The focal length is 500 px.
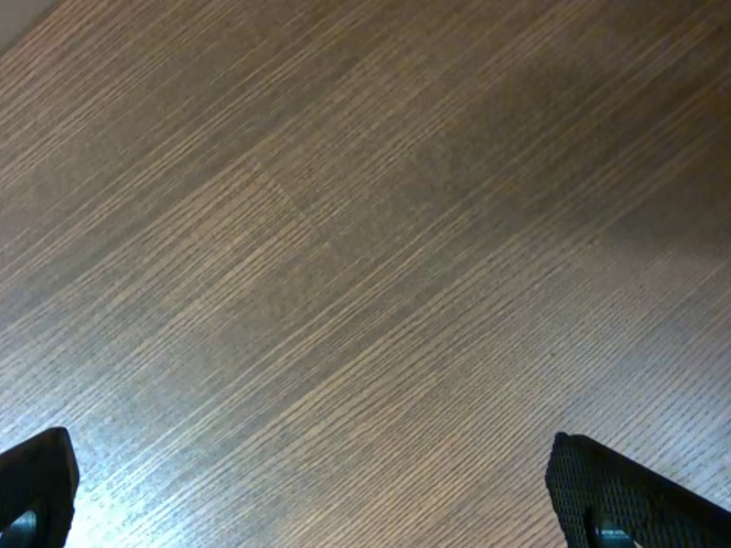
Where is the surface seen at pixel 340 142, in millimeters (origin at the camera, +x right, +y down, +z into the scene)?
(-14, -68, 256)

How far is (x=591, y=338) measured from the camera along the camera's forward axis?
0.253 m

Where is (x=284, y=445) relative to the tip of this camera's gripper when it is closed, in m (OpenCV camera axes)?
(-0.033, 0.052, 0.153)

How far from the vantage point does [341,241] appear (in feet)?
0.831

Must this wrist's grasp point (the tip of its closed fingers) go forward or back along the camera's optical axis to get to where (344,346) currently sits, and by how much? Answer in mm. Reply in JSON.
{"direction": "forward", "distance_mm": 156}

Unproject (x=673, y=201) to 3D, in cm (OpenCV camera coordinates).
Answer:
(15.3, -3.6, 25.7)

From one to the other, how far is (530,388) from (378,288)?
90 millimetres

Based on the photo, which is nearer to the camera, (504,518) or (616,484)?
(616,484)

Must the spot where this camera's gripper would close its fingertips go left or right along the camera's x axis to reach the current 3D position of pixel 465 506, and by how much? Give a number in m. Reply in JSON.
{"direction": "right", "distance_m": 0.057}

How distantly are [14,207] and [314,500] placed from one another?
22.3 centimetres

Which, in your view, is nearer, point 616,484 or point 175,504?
point 616,484

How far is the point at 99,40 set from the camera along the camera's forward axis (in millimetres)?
258

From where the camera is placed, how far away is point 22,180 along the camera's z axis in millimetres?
253

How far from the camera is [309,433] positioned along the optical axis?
0.248 meters

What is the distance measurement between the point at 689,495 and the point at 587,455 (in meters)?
0.017

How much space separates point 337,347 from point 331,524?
0.088 m

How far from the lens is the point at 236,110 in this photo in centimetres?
25.7

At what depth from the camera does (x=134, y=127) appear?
0.255 meters

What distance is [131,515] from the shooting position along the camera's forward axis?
0.801ft

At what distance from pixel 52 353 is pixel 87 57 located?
0.163 metres

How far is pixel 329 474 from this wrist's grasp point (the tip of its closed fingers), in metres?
0.166

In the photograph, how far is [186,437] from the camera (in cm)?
24.7

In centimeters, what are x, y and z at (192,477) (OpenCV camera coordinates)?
(-8.9, 10.4, 24.6)

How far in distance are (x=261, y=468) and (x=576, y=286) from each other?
18.2cm
